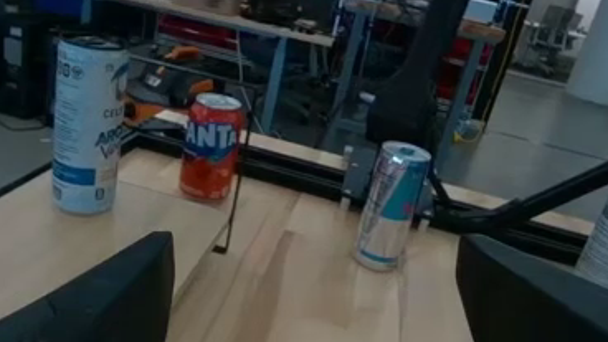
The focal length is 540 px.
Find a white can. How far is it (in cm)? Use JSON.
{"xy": [91, 58], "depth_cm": 43.5}
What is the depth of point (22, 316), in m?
0.068
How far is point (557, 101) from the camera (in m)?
4.937
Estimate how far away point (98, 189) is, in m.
0.485
